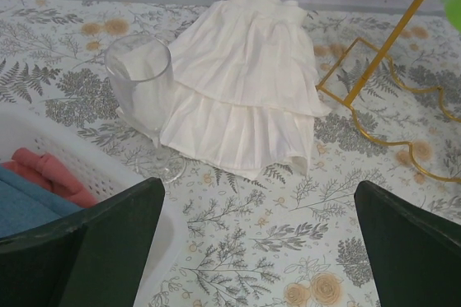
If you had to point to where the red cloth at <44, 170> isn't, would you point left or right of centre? right
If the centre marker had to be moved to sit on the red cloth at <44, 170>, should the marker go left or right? left
